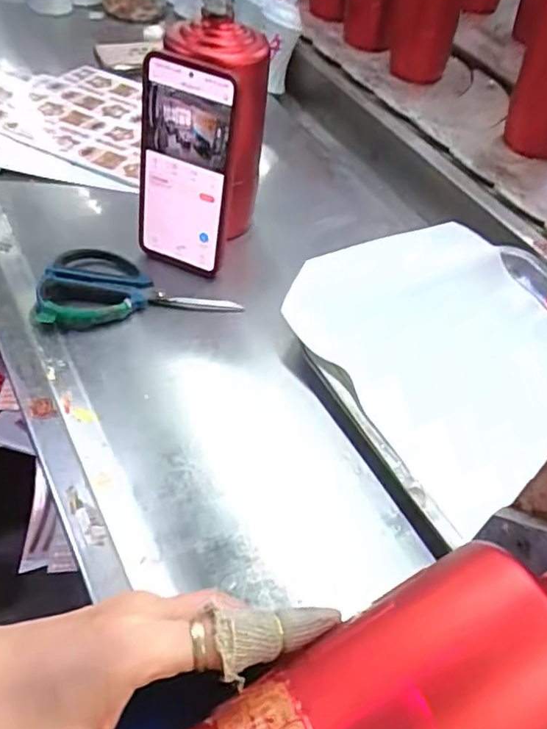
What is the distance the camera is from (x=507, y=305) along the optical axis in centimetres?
56.4

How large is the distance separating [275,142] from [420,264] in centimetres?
35.2

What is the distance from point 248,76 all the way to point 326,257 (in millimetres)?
157

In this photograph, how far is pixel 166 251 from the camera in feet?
1.80

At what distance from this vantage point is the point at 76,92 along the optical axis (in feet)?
2.52

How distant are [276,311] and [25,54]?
94.7 centimetres

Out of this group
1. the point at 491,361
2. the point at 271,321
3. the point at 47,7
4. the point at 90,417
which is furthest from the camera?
the point at 47,7

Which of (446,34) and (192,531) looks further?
(446,34)

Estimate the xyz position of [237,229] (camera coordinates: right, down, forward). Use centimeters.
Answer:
(-3.5, -13.2, 58.7)

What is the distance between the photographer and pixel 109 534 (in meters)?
0.37

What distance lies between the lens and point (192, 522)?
0.38 meters

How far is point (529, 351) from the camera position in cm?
58.6

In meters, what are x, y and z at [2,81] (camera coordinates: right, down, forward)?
(-0.336, -0.352, 0.768)

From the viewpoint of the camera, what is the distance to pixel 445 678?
21.8cm

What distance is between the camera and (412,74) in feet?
2.70

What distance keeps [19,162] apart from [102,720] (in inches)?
22.83

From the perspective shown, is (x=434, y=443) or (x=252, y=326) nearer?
(x=252, y=326)

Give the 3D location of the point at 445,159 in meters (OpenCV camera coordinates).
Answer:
(0.202, -0.239, 0.688)

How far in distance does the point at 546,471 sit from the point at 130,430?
278mm

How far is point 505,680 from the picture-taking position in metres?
0.22

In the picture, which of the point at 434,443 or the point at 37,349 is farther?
the point at 434,443

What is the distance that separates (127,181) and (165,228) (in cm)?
13.7

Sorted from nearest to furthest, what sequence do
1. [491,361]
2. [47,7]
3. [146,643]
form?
[146,643] < [491,361] < [47,7]
